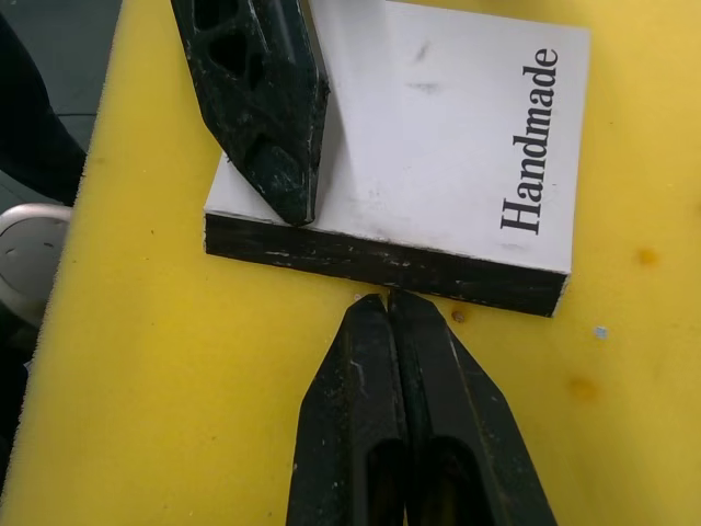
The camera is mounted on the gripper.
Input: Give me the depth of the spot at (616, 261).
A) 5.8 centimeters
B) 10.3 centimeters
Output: B
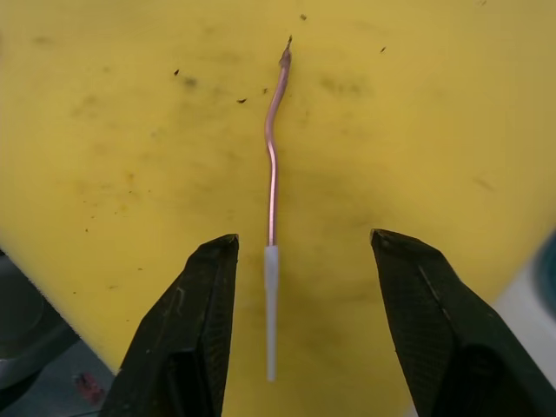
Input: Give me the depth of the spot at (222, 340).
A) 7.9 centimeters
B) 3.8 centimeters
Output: A
